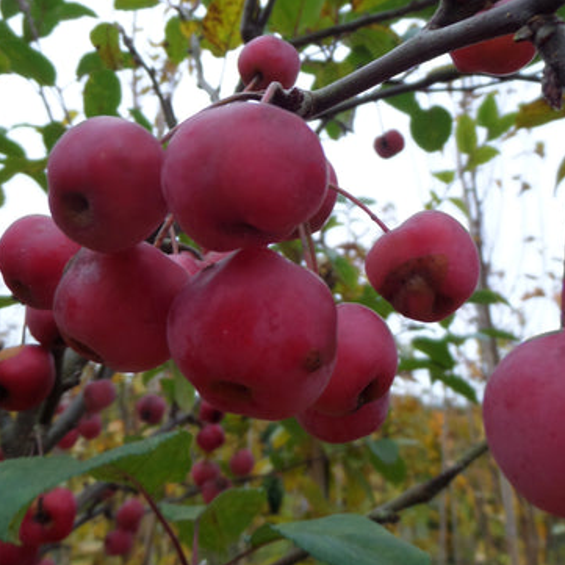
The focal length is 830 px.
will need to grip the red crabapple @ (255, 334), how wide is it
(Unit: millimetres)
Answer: That'd be about 34 millimeters.
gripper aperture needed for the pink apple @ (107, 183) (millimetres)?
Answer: 29 millimeters, roughly.
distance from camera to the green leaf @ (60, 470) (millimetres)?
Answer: I'd say 203 millimeters.
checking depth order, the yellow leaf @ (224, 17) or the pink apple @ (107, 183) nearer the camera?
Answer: The pink apple.
